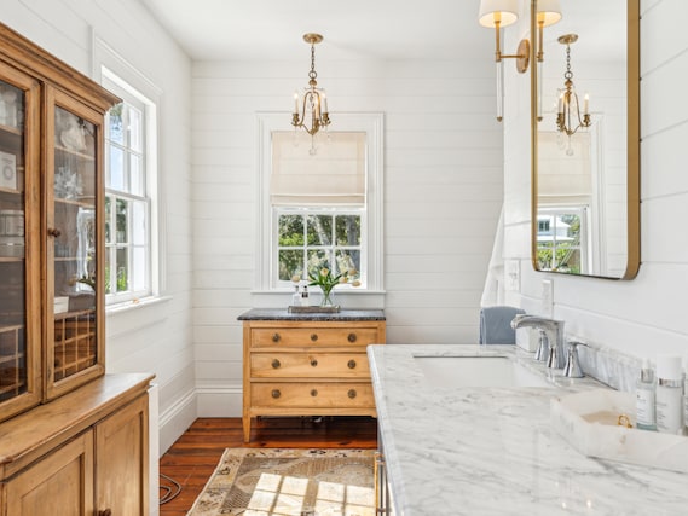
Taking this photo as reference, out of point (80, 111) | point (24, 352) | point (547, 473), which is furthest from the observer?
point (80, 111)

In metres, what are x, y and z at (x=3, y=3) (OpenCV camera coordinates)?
(-1.15, -0.86, 1.81)

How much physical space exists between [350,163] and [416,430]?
3.08m

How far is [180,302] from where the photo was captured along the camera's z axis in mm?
3627

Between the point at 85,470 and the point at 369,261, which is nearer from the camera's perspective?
the point at 85,470

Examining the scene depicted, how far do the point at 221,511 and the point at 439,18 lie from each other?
115 inches

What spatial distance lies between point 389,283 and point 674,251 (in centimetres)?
284

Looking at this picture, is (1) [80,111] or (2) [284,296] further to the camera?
(2) [284,296]

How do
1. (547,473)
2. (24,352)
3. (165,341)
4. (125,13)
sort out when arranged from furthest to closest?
(165,341) → (125,13) → (24,352) → (547,473)

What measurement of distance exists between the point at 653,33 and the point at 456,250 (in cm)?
277

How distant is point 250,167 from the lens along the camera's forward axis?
153 inches

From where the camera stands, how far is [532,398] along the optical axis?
3.89ft

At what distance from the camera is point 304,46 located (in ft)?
11.8

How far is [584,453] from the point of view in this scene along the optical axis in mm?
848

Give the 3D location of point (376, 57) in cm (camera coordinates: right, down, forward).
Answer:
(23, -143, 382)

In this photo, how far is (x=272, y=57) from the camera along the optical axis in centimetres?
380

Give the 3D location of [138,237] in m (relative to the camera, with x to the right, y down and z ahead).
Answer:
(-1.20, -0.12, 3.13)

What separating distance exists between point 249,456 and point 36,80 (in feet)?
7.69

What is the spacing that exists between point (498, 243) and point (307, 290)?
1382 millimetres

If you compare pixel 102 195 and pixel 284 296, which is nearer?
pixel 102 195

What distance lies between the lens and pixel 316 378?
340 centimetres

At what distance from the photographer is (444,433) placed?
0.95 m

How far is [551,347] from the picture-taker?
148cm
